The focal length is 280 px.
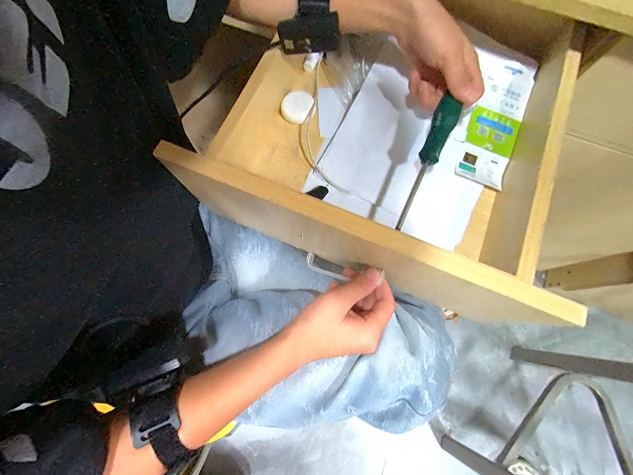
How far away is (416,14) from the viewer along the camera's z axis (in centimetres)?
29.8

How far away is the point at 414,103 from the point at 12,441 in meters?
0.484

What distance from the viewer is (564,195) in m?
0.609

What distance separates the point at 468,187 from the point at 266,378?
1.122 feet

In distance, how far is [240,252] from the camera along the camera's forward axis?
40.5cm

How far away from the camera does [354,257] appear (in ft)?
1.040

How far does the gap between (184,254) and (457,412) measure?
89.9cm

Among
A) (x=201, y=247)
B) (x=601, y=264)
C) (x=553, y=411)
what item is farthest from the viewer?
(x=553, y=411)

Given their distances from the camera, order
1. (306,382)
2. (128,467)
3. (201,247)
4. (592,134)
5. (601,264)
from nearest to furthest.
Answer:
(128,467) → (306,382) → (201,247) → (592,134) → (601,264)

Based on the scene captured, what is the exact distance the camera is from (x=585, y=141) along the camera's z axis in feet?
1.478

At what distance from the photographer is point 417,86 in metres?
0.352

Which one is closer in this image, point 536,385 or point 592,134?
point 592,134

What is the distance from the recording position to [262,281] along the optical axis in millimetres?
406

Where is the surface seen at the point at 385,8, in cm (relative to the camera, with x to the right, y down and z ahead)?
(7.6, -25.5, 31.5)

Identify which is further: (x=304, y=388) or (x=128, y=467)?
(x=304, y=388)

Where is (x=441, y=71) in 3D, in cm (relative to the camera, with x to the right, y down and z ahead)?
(13.8, -18.2, 31.1)

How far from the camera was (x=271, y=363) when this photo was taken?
0.880ft

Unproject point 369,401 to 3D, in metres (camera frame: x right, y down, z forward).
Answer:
(0.056, 0.175, 0.302)

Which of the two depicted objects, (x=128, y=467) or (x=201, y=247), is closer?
(x=128, y=467)

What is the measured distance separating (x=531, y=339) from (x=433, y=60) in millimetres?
940

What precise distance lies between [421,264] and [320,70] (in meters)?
0.346

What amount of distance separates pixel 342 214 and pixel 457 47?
22.1cm

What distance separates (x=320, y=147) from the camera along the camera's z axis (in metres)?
0.404
